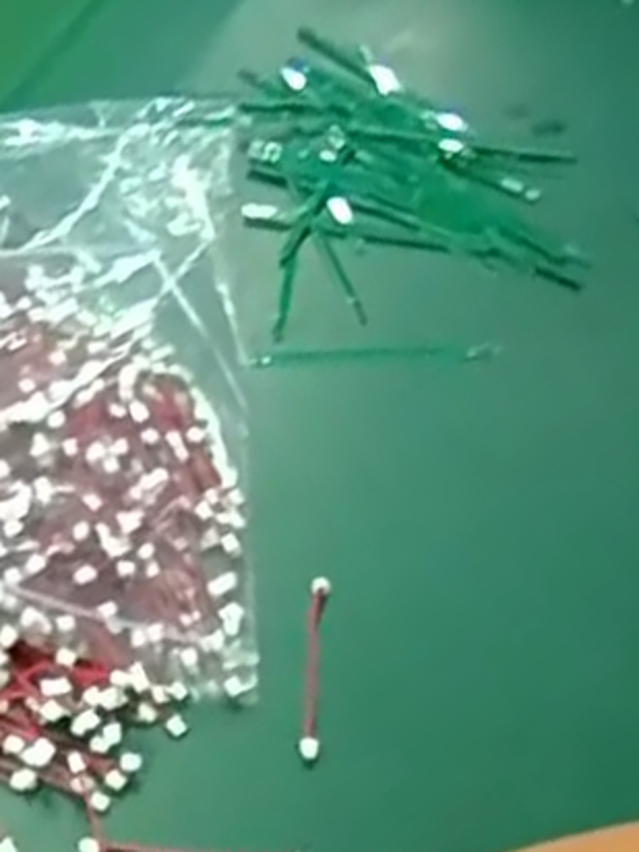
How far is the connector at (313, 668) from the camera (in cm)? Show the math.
Opposite edges: (321, 576), (307, 764)
Real size ≈ 5.2 cm
Size in pixels = √((321 − 307)² + (764 − 576)²) = 189 px
Focal length ≈ 1450 px
Depth = focal length × real size / size in pixels = 1450 × 5.2 / 189 = 39.9 cm
